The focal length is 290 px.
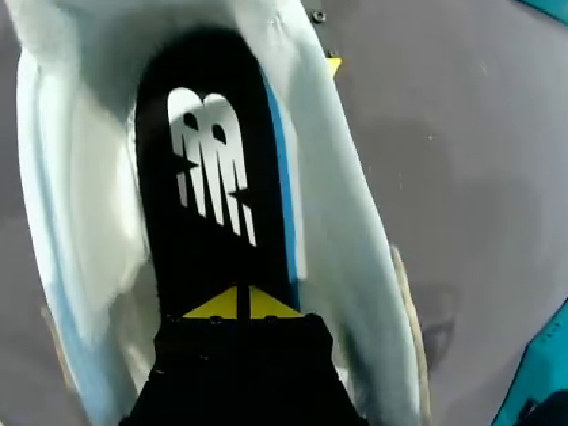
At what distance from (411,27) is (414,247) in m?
0.141

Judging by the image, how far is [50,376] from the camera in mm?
135

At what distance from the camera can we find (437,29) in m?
0.148

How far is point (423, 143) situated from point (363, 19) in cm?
8.3

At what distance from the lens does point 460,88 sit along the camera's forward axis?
0.158 meters

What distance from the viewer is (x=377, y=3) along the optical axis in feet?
0.452

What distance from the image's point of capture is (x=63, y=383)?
0.138 metres

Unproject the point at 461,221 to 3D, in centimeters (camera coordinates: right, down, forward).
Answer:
(12.5, 0.9, 17.2)

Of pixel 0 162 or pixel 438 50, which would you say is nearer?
pixel 0 162

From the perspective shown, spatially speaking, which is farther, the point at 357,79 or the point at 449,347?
the point at 449,347

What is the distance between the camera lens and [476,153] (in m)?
0.168

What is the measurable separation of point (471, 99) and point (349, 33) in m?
0.103

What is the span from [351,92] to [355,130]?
0.069 feet

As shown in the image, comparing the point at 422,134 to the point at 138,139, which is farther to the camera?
the point at 422,134

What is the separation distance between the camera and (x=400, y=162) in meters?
0.155

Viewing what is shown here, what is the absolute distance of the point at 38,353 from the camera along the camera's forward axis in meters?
0.130

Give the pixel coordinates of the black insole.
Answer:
(208, 168)

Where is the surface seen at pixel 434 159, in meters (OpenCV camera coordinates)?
(0.096, -0.031, 0.160)
